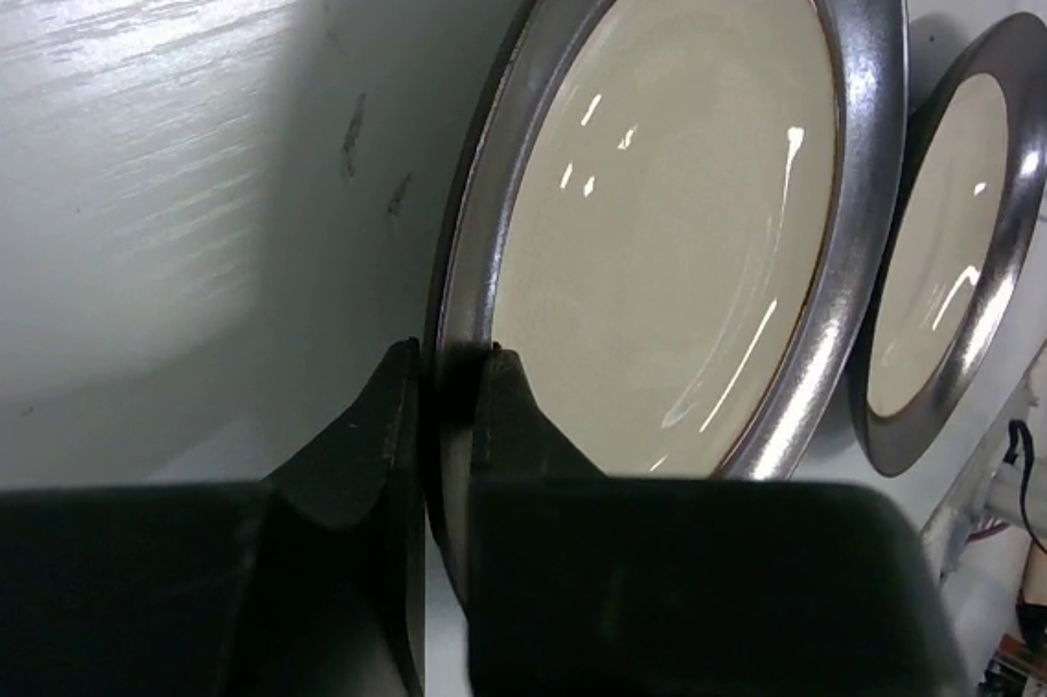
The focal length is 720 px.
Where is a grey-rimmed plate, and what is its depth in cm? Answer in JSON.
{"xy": [1001, 81], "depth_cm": 34.4}
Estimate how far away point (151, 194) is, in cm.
11.6
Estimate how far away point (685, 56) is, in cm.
18.2
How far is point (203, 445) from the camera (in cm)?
13.3
